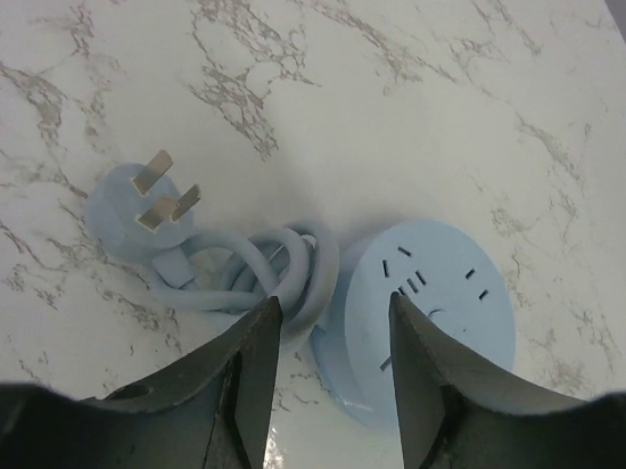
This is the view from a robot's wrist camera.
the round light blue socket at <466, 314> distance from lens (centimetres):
20.5
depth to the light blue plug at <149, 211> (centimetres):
17.2
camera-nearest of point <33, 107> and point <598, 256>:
point <33, 107>
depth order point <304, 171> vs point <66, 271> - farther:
point <304, 171>
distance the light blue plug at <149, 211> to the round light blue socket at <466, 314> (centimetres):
14.5
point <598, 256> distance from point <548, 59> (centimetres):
15.3
